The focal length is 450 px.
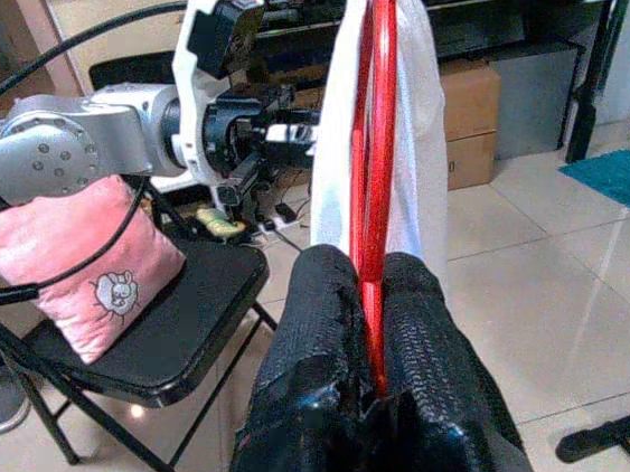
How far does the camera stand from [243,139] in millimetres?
273

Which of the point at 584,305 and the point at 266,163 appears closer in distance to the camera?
the point at 266,163

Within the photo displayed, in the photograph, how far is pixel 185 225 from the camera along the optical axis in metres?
1.047

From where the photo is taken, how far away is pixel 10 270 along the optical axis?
28.54 inches

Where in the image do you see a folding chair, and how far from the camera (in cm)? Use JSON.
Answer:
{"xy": [153, 332], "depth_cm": 82.9}

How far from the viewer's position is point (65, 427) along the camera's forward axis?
44.22 inches

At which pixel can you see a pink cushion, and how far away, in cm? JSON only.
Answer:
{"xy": [59, 232], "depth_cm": 74.7}

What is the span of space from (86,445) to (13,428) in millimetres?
222

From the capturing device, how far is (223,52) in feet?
0.813

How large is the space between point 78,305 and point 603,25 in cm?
167.4

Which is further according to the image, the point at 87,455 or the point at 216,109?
the point at 87,455

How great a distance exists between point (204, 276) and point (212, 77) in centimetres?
70.3

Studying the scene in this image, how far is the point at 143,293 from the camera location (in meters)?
0.850

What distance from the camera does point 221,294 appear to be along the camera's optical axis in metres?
0.884

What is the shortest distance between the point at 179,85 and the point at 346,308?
0.229 meters

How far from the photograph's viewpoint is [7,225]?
715 mm

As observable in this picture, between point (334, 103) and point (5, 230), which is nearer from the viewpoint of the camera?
point (334, 103)

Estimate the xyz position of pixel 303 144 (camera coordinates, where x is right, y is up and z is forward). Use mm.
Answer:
(-6, 53, 259)

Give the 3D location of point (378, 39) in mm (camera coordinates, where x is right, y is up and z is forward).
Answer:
(12, 37, 84)
